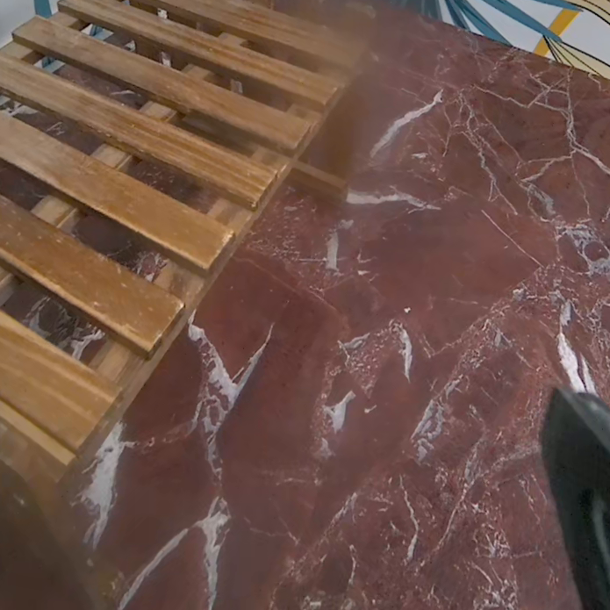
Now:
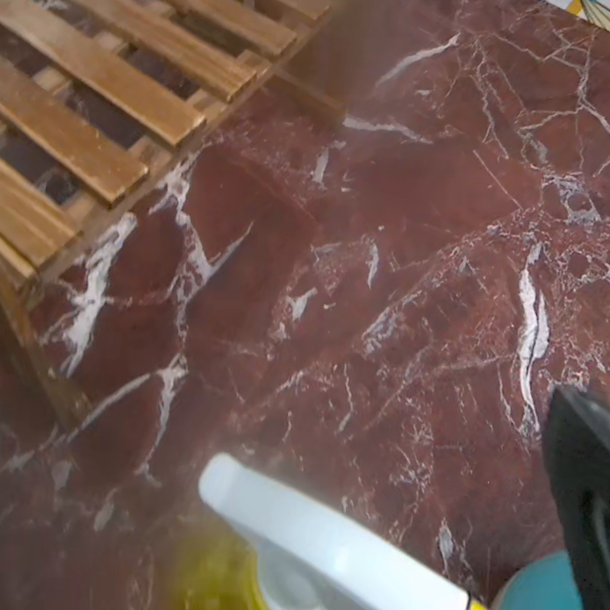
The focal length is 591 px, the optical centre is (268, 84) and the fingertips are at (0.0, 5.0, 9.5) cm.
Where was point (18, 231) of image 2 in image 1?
[48, 407]
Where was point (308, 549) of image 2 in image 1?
out of view
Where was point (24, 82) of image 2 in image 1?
[24, 218]
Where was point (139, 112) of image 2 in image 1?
[161, 236]
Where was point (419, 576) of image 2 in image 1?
out of view
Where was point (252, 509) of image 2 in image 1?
out of view
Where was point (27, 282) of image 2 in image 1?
[67, 471]
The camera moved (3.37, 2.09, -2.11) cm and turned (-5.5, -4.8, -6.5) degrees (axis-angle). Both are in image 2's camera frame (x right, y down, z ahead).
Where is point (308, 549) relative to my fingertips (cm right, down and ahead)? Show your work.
In image 1: out of view, so can't triangulate
Depth by eye ≈ 15.8 cm
Right of the camera ≈ 1.1 cm
Down from the camera ≈ 11.7 cm
Offset = (right, down, depth) − fingertips = (1.1, 11.7, 15.8) − (0.0, 5.0, 9.5) = (1.1, 6.7, 6.3) cm
Is that point where the fingertips would close? no
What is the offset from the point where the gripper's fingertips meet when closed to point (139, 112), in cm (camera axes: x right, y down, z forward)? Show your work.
In image 1: (161, 236)
Lens distortion: small
With the camera's turn undone = (161, 236) rotated by (5.5, 4.8, 6.5) degrees = (200, 166)
Disparity in x = 200 − 139 = 61 px
Pixels from centre = 200 − 268 = -68 px
Depth = (focal length × move right − pixels from centre × move ahead) / disparity = (591 × 3.37 − (-68) × (-2.11)) / 61 = (1991.67 − 143.48) / 61 = 1848.19 / 61 = 30.3 cm
Right of the camera = (x − centre x) × depth / focal length = (139 − 268) × 30.3 / 591 = -6.6 cm
Down from the camera = (y − centre y) × depth / focal length = (112 − 84) × 30.3 / 591 = 1.4 cm
Offset = (right, down, depth) − fingertips = (-6.6, 1.4, 30.3) − (0.0, 5.0, 9.5) = (-6.6, -3.6, 20.8) cm
Is that point where the fingertips would close? no
